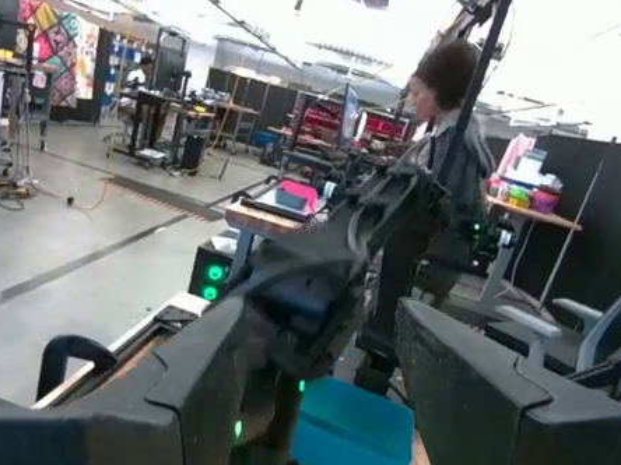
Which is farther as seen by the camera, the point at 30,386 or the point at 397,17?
the point at 397,17

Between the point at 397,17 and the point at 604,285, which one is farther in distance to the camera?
the point at 397,17

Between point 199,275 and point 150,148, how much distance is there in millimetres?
3959

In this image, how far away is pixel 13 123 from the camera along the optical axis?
4031mm

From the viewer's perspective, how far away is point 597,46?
4396 mm

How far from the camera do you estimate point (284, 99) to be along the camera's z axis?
554.9 centimetres

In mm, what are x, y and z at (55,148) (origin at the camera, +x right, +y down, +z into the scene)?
(-3074, -1011, 5282)

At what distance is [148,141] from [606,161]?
4.883 metres

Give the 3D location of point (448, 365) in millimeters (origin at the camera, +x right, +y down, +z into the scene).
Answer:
(24, 23, 80)

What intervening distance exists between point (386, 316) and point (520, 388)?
61.5cm

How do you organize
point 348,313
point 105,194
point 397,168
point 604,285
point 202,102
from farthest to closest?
1. point 202,102
2. point 105,194
3. point 604,285
4. point 397,168
5. point 348,313

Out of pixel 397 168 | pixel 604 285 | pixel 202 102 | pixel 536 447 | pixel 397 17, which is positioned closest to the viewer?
pixel 536 447

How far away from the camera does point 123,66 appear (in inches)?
217.31

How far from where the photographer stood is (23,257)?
265.7cm

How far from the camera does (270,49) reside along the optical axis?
5.356 metres

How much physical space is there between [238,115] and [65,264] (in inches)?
134.17

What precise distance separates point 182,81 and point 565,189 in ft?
14.182

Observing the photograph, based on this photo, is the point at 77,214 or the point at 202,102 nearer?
the point at 77,214

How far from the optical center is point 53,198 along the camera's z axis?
374.0 centimetres

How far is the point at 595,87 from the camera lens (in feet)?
14.642

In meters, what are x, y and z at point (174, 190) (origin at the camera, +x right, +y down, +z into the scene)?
(-1.520, -0.465, 4.970)

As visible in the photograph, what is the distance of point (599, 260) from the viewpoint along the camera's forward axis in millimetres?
3495

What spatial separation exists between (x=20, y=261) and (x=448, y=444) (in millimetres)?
3089
